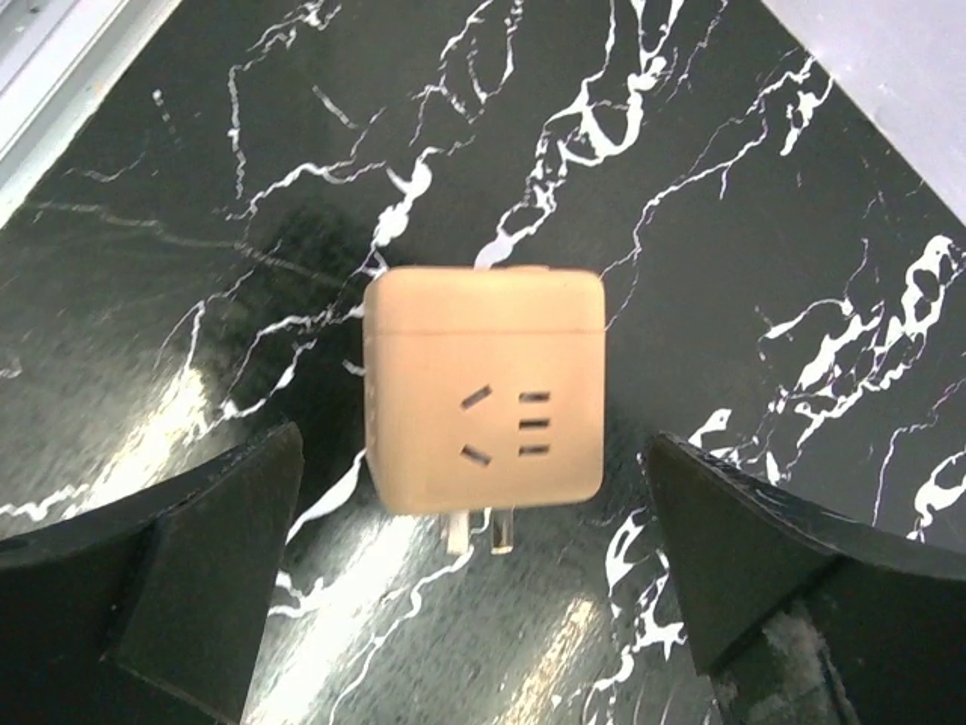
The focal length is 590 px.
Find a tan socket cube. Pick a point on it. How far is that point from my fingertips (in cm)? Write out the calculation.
Where the fingertips would meet: pixel (477, 444), depth ≈ 14.9 cm
Tan socket cube: pixel (485, 358), depth ≈ 13.5 cm
Forward = object depth - fingertip depth = 13.5 - 14.9 = -1.4 cm
Right of the fingertips ≈ 0.2 cm
Down from the fingertips ≈ -2.1 cm
Total distance = sqrt(forward^2 + right^2 + down^2) = sqrt((-1.4)^2 + 0.2^2 + (-2.1)^2) = 2.5 cm
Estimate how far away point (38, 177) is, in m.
0.158
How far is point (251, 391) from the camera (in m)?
0.177
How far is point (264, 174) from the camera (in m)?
0.173
